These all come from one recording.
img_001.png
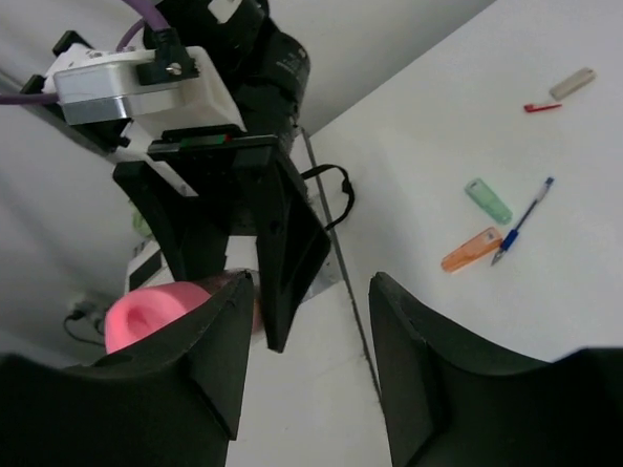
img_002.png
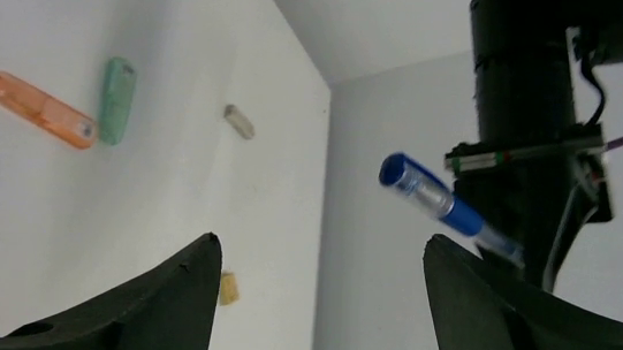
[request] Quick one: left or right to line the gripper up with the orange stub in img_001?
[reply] Right.
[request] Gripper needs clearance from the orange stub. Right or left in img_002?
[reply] Right.
